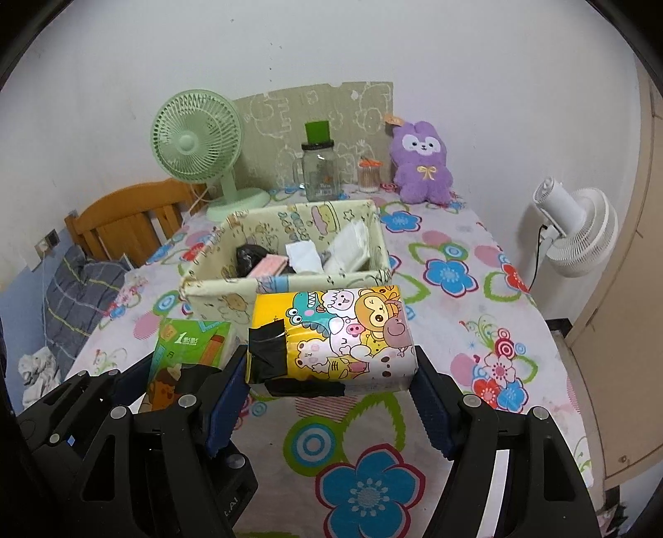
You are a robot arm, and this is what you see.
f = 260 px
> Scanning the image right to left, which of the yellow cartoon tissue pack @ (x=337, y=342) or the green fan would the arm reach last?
the green fan
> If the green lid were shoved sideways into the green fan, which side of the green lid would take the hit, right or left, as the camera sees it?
left
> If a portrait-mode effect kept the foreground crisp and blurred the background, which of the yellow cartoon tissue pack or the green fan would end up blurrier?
the green fan
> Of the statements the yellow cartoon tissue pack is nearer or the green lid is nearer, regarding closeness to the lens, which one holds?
the yellow cartoon tissue pack is nearer
